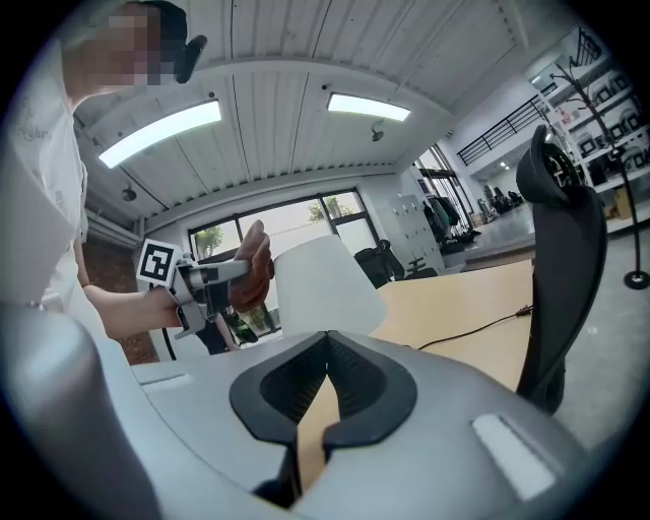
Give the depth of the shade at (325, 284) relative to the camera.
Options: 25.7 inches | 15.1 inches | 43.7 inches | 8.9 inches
8.9 inches
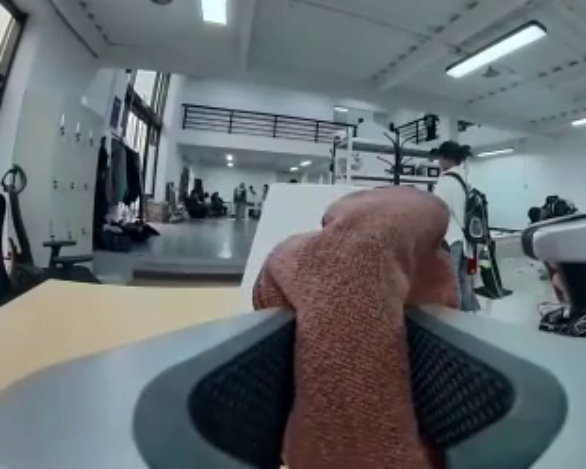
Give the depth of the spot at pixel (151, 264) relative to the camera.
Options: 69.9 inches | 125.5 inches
125.5 inches
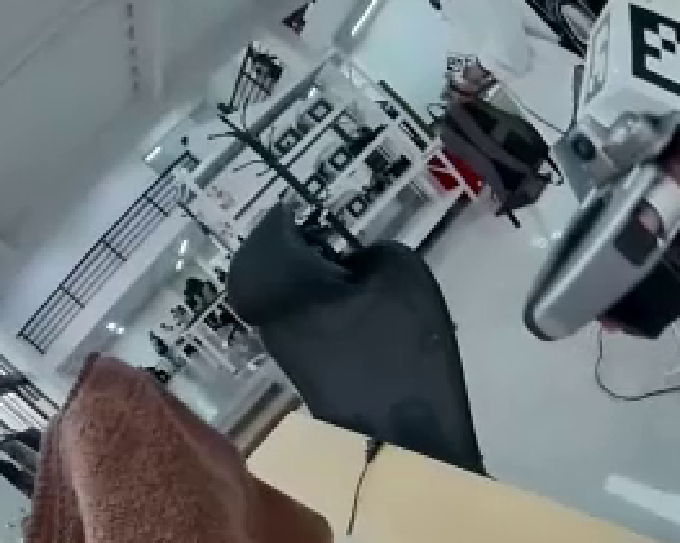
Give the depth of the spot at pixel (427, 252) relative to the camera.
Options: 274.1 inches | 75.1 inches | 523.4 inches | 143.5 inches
143.5 inches
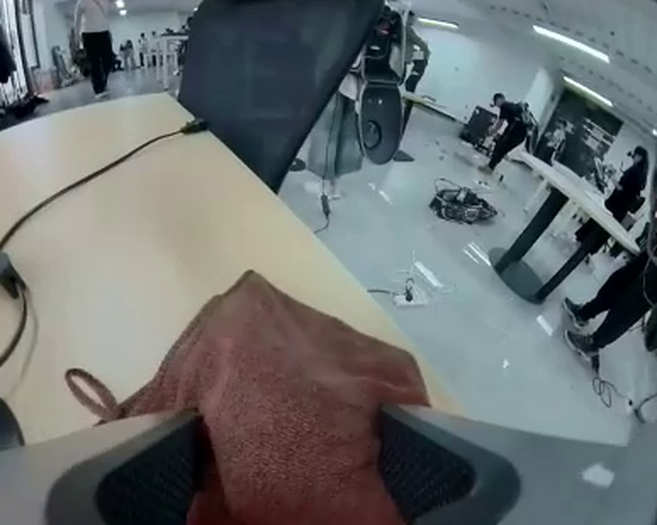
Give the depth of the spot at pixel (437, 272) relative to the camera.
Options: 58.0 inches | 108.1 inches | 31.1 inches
58.0 inches
